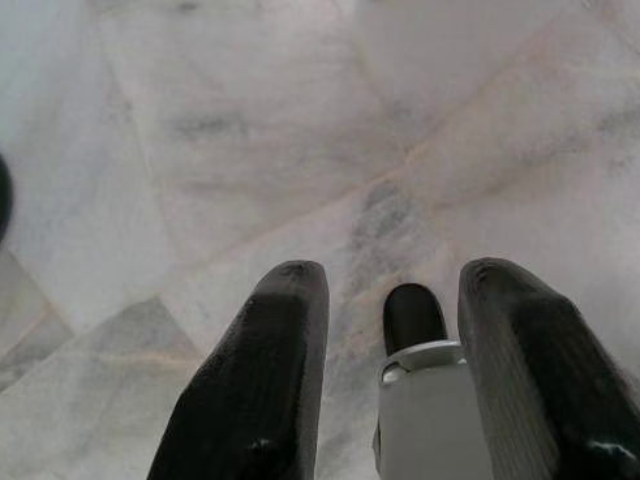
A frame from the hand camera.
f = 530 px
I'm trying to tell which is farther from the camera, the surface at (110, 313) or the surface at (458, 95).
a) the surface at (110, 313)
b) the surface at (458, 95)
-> a
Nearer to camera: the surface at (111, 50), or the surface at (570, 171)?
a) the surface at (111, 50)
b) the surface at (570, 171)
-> b
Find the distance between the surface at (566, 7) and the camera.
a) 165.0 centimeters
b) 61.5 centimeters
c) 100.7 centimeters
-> b
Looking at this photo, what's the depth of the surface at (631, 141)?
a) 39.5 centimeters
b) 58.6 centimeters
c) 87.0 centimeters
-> b
